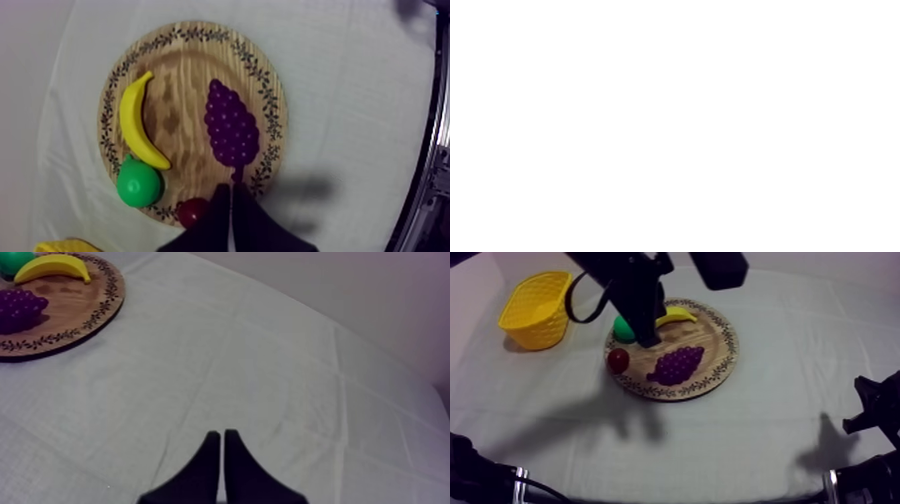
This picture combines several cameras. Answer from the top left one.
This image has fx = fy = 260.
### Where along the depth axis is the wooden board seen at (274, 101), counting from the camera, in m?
I'd estimate 0.357 meters.

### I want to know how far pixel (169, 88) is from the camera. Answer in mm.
413 millimeters from the camera.

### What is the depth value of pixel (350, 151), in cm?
It's about 33.8 centimeters away.

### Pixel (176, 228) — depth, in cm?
40.5 centimeters from the camera.

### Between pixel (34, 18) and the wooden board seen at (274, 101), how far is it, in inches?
~19.6 inches

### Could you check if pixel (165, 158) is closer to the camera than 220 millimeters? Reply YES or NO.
NO.

